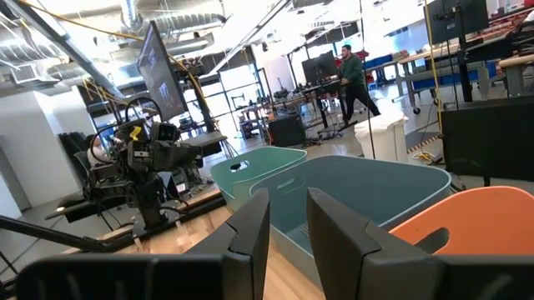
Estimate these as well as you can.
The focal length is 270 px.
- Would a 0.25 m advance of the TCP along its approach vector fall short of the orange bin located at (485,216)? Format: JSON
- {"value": false}
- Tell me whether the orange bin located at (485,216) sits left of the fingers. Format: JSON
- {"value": false}
